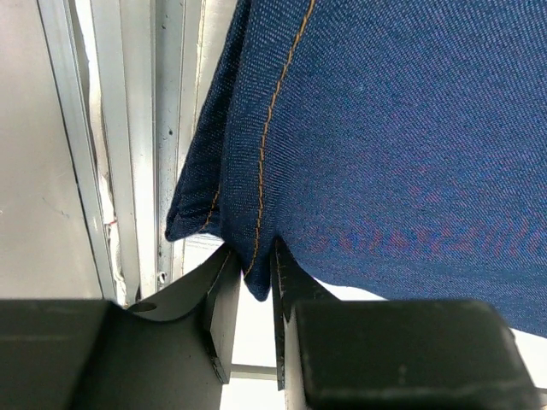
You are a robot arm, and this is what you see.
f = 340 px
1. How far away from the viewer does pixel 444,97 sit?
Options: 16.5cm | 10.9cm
10.9cm
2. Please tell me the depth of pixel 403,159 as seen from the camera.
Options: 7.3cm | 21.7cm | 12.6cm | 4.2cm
12.6cm
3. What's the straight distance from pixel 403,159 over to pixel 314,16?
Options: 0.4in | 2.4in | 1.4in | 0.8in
2.4in
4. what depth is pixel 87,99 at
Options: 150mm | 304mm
150mm
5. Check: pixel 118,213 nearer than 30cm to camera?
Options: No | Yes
Yes
